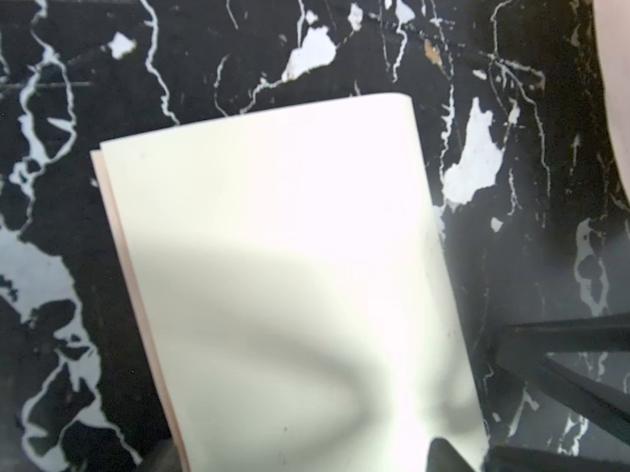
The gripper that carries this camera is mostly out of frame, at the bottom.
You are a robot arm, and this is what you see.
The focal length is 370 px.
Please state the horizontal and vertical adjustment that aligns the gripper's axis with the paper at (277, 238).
left by 0.3 inches and up by 1.7 inches
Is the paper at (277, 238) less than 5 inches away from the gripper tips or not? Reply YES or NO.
YES
